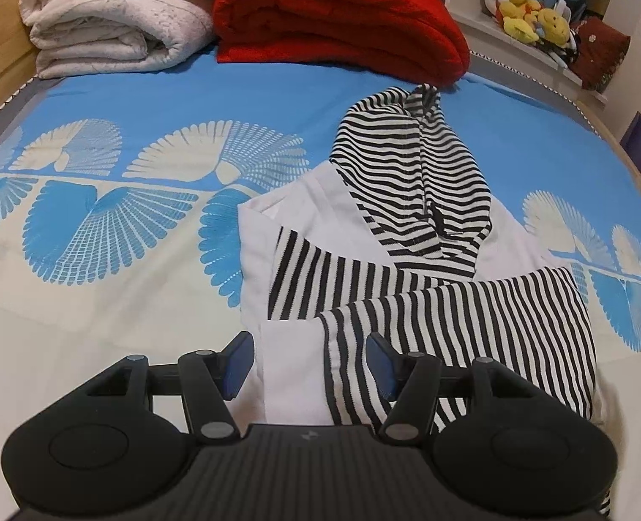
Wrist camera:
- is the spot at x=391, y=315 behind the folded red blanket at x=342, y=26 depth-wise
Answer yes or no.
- no
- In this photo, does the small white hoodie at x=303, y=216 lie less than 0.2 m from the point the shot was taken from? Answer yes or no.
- no
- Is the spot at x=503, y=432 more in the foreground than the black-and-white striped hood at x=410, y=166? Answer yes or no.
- yes
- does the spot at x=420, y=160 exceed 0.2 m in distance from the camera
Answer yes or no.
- yes
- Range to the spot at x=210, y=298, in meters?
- around 0.288 m
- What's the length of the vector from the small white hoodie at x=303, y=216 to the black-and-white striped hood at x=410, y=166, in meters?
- around 0.181 m
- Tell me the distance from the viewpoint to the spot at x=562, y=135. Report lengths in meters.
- around 0.669 m
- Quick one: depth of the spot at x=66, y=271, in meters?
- around 0.273 m
